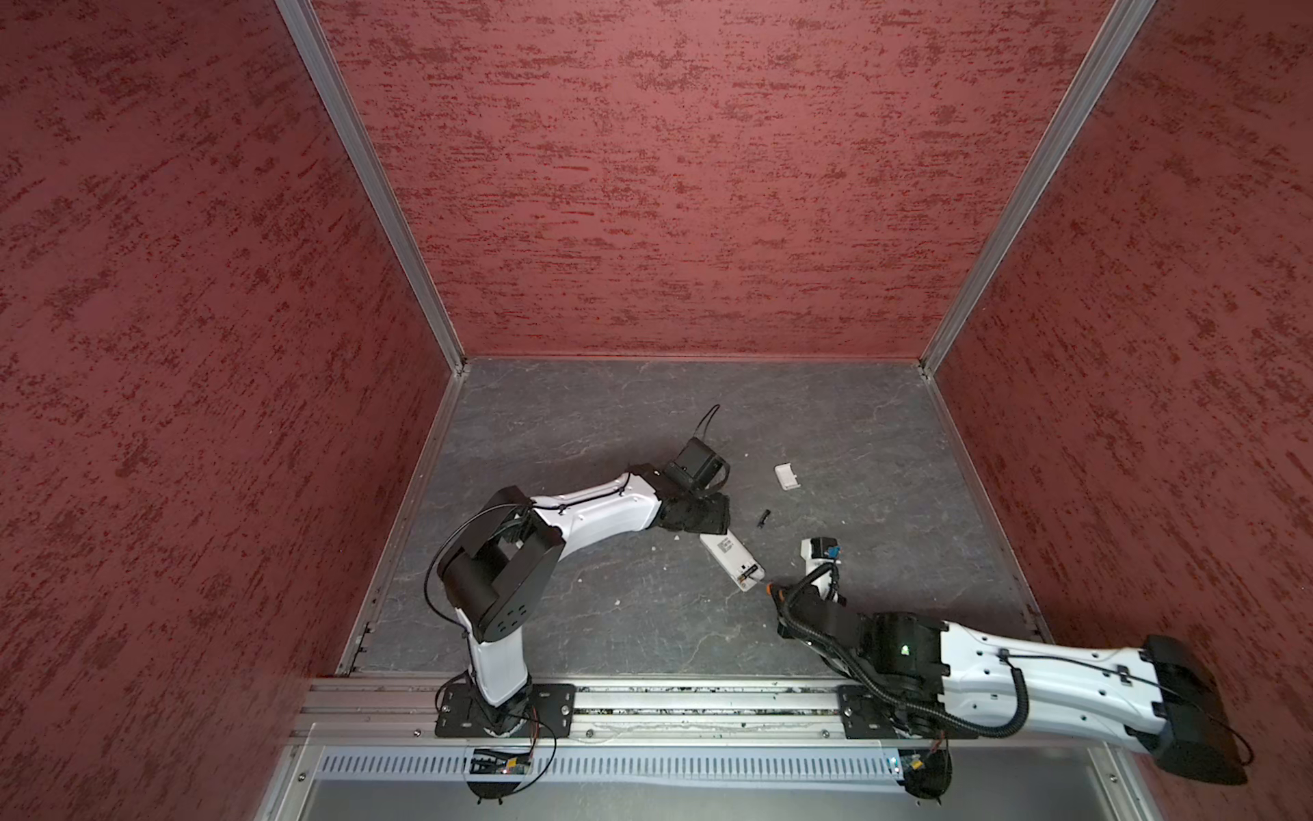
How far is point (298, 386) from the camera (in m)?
0.744
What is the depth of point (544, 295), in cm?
112.3
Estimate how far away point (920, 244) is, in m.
1.025
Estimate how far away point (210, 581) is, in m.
0.602
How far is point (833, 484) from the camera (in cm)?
101.7
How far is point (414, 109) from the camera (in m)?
0.832
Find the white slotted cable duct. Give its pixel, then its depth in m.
(877, 761), 0.719 m
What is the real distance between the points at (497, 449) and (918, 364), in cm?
104.9
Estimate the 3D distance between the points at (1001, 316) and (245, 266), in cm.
129.8
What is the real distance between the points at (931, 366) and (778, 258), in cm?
53.2
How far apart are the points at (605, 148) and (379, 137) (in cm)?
39.7
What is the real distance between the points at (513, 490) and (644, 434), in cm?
59.0
